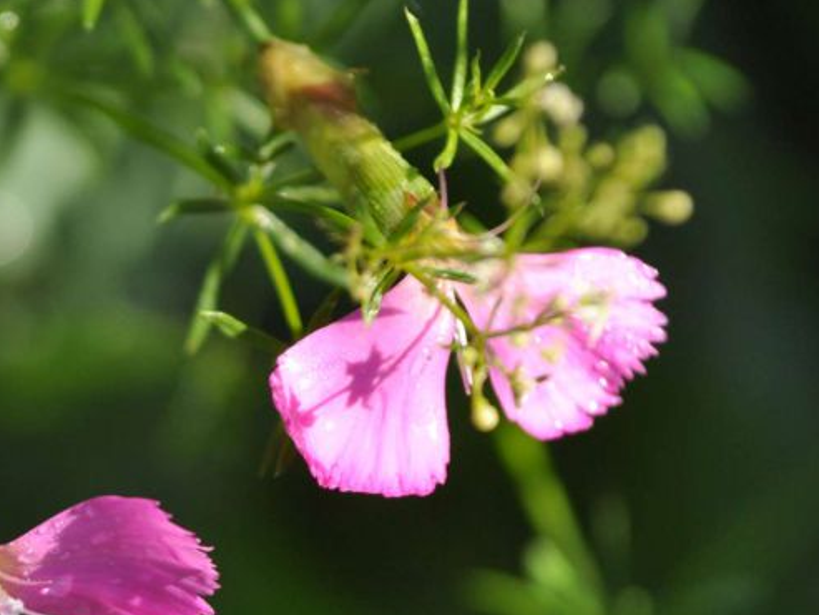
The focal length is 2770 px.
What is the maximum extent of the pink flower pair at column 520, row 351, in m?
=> 0.022
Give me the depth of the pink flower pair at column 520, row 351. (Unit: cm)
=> 15.8
